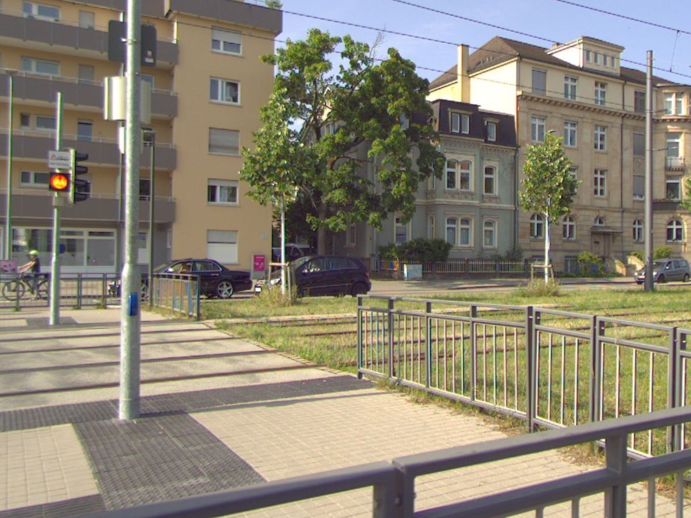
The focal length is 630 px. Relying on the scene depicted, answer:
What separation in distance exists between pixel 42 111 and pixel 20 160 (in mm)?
2680

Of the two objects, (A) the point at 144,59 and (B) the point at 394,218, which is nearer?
(A) the point at 144,59

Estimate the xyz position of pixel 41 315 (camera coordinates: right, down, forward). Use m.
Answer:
(-6.56, 1.16, 14.24)

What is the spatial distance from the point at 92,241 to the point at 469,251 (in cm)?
2426

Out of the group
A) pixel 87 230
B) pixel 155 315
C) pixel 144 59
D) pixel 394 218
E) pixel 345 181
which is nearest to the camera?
pixel 144 59

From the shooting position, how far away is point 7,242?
107 feet

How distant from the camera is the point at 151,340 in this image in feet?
34.7

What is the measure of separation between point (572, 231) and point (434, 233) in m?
15.0

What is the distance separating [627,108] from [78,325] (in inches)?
2051

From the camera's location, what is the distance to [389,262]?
4286 centimetres

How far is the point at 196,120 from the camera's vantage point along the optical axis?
116 ft

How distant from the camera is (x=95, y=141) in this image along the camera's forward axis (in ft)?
108

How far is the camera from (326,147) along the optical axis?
3340 centimetres

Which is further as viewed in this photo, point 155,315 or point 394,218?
point 394,218

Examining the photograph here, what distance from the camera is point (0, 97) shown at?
32.4 meters

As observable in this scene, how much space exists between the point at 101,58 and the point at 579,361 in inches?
271

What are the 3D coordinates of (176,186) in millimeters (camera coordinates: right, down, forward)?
(-9100, -3793, 34937)

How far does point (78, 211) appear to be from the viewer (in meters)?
32.7

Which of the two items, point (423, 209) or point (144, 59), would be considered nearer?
point (144, 59)

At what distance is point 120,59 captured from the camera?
5578 mm

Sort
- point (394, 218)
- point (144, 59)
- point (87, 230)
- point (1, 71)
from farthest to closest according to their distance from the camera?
point (394, 218), point (87, 230), point (1, 71), point (144, 59)

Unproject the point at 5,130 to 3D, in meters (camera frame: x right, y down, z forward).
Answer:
(-16.12, -5.91, 31.14)

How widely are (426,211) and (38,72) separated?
966 inches
